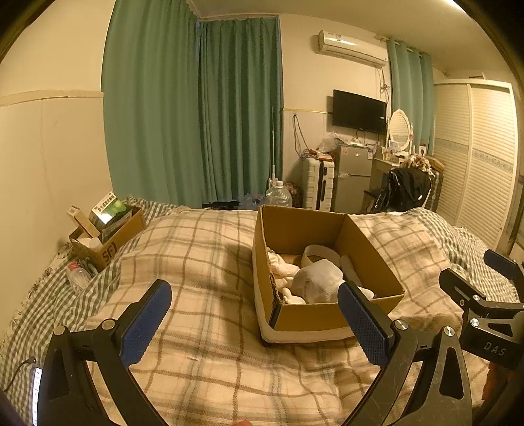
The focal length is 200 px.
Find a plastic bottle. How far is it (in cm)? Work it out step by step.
Position in the image: (279, 196)
Edges: (269, 191), (290, 194)
Apparent size = √((290 − 269)² + (194 − 191)²) = 21 px
Physical size ≈ 19.4 cm
Distance from the camera = focal length × physical size / apparent size = 200 × 19.4 / 21 = 184.8 cm
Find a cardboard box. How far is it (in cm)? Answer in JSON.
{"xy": [284, 229], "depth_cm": 39.4}
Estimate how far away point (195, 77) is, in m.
1.71
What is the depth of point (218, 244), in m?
0.37
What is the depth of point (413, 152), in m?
1.90
